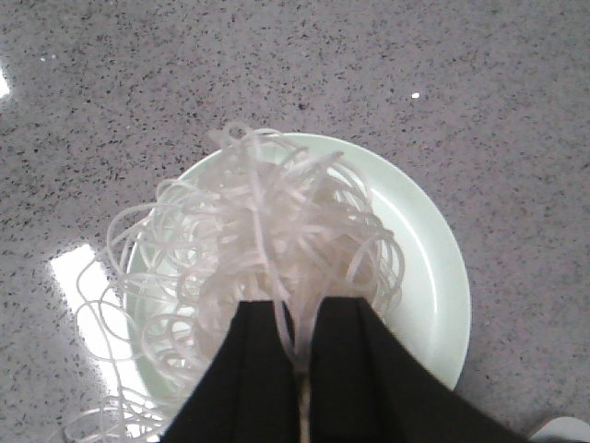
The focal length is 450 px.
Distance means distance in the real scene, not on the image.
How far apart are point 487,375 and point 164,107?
0.813 ft

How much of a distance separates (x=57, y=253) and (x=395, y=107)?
225mm

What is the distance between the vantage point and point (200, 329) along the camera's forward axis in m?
0.154

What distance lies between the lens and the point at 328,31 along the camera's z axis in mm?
318

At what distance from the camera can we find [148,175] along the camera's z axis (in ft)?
0.891

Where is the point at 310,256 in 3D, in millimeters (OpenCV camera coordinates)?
(5, 13, 125)

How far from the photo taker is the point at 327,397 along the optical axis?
7.6 cm

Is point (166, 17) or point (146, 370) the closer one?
point (146, 370)

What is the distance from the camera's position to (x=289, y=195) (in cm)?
13.8

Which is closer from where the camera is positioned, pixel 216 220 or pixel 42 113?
pixel 216 220

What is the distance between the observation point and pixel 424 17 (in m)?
0.332

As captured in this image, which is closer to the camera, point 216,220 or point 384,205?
point 216,220

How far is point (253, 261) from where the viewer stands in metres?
0.136

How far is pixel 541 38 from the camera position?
0.339m

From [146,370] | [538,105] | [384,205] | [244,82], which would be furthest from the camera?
[538,105]

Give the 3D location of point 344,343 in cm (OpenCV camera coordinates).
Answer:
(1.0, 2.6, 9.0)

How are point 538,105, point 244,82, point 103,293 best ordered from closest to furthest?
point 103,293
point 244,82
point 538,105

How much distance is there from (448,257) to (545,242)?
0.077 m

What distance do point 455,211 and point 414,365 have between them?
225mm

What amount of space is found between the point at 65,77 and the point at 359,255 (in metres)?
0.241

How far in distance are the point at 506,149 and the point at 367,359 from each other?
0.870 ft

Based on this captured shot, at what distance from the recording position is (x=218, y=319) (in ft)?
0.480

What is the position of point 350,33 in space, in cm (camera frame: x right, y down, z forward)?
(4.1, -12.4, 32.0)
